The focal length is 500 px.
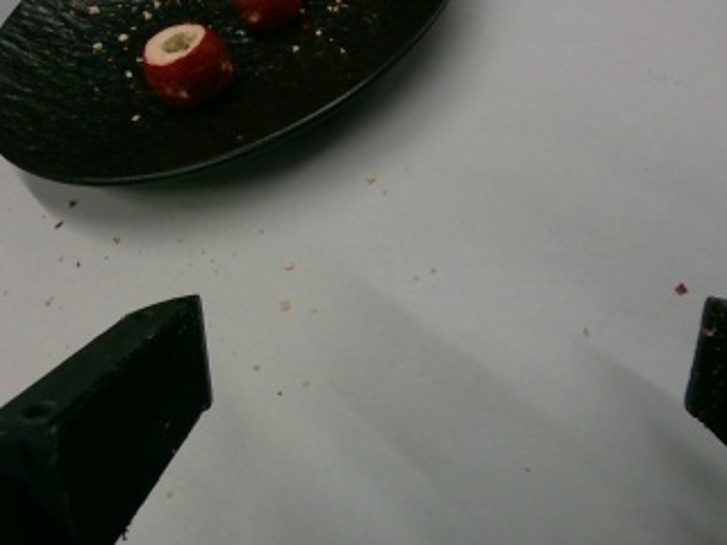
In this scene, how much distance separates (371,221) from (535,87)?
7.5 centimetres

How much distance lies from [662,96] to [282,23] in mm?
145

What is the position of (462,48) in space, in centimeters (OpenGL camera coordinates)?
(3.8, 8.5, -18.4)

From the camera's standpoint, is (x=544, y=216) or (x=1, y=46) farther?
(x=1, y=46)

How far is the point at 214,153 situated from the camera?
0.507ft

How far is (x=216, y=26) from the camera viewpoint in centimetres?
21.9

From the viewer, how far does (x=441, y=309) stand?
13.4 centimetres

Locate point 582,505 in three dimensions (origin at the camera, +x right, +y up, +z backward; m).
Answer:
(0.047, -0.050, -0.102)

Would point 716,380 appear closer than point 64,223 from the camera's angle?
Yes

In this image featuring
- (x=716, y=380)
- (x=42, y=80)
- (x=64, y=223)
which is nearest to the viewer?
(x=716, y=380)

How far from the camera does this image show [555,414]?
0.112 metres

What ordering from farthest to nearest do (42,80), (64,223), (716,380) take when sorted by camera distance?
(42,80), (64,223), (716,380)

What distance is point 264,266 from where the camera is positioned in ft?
0.515

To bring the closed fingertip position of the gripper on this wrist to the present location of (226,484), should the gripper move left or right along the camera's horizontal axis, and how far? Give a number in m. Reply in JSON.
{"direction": "left", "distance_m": 0.052}

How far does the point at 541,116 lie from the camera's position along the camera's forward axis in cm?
15.8

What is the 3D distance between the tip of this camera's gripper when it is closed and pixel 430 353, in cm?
2.3

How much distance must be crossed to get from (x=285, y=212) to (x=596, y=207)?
9.7 cm

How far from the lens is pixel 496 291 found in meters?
0.132

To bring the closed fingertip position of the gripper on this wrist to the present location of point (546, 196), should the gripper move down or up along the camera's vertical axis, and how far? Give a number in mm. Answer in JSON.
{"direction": "up", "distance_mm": 29}

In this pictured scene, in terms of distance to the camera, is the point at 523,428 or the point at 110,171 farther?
the point at 110,171

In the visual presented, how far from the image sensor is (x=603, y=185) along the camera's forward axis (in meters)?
0.139

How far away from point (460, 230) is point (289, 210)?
5.8 cm

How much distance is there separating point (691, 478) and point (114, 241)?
18.4 cm

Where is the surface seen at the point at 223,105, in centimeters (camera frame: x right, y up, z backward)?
(-5.1, 6.1, -18.4)

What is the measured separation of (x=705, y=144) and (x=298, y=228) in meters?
0.126

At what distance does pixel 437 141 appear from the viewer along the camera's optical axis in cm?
16.4

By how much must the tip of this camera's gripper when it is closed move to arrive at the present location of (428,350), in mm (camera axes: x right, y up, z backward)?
(0, -14, -18)
